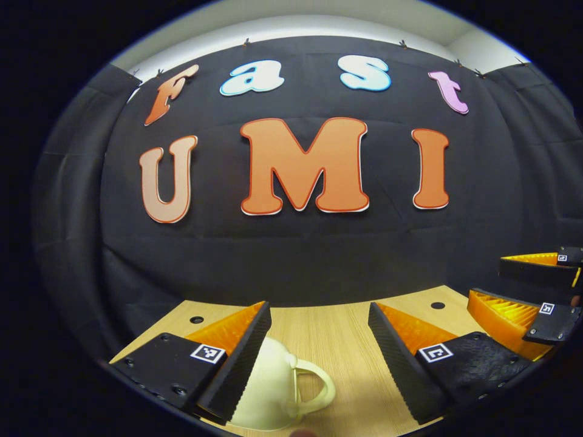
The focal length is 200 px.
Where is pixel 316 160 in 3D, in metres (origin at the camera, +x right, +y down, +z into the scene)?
(0.074, -0.203, 0.570)

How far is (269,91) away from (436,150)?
65.5cm

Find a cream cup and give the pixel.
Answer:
(268, 388)

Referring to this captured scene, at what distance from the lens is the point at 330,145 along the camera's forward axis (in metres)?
0.559

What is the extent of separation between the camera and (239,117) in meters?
0.591

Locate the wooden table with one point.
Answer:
(337, 343)

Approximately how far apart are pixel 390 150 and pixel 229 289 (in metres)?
0.824

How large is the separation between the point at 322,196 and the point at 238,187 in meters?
0.278

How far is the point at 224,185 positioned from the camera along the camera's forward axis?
62.7 cm

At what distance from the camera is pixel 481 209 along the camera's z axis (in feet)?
1.708

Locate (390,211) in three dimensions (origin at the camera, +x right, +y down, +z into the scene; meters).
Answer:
(0.323, -0.028, 0.580)

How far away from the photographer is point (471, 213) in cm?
53.6

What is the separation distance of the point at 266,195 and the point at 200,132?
15.77 inches

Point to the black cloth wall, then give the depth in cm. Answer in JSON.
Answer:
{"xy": [308, 261], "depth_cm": 64.0}

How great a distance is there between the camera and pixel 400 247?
0.604 metres

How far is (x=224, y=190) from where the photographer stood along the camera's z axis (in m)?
0.631

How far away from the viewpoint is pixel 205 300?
2.373ft
